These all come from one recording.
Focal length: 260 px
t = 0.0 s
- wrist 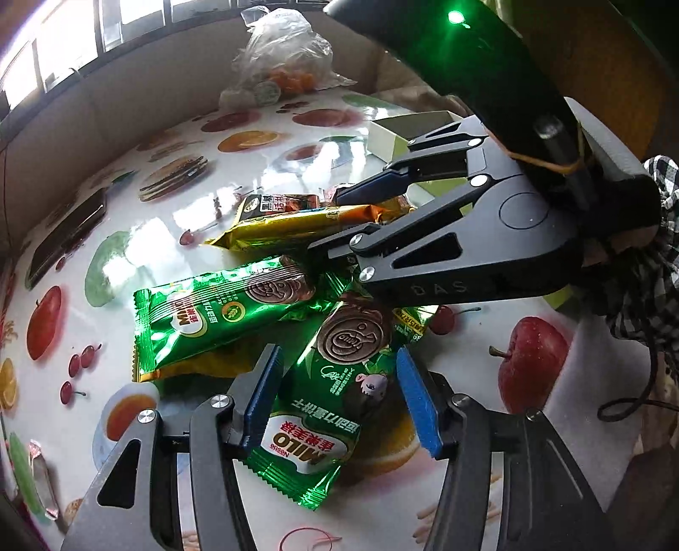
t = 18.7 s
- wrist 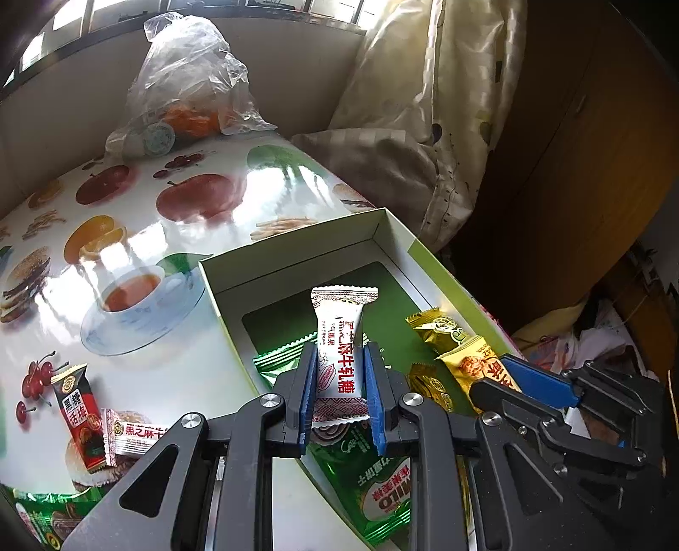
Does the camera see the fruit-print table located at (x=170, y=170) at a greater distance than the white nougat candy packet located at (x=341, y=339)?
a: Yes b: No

a

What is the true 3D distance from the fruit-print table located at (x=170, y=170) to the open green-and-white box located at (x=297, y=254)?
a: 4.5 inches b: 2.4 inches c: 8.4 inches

c

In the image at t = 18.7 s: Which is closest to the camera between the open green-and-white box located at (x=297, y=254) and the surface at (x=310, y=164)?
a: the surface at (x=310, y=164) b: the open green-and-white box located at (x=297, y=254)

b

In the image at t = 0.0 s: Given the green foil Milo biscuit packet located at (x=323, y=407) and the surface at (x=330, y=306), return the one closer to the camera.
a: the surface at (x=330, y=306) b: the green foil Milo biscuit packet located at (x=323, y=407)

b

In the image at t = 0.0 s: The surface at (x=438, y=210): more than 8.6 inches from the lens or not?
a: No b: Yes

a

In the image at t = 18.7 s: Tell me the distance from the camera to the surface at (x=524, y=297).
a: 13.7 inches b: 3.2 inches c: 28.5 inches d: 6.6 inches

c

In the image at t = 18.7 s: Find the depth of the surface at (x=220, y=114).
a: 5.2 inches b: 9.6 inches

b

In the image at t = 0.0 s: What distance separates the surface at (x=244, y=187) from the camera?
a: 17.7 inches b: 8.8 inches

b

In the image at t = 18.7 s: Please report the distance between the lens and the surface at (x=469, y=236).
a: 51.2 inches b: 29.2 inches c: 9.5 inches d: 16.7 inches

b

